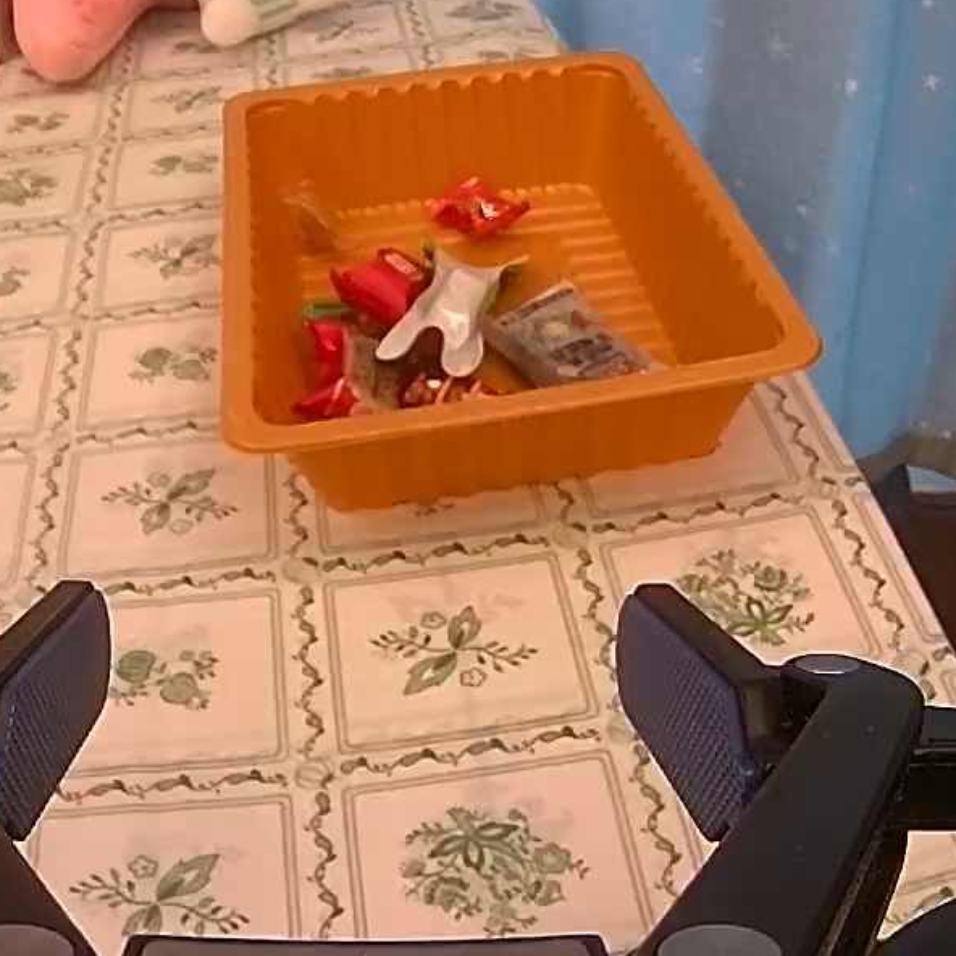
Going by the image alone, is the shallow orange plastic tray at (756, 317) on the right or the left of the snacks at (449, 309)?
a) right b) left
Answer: a
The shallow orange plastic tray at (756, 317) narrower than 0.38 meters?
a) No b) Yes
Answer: b
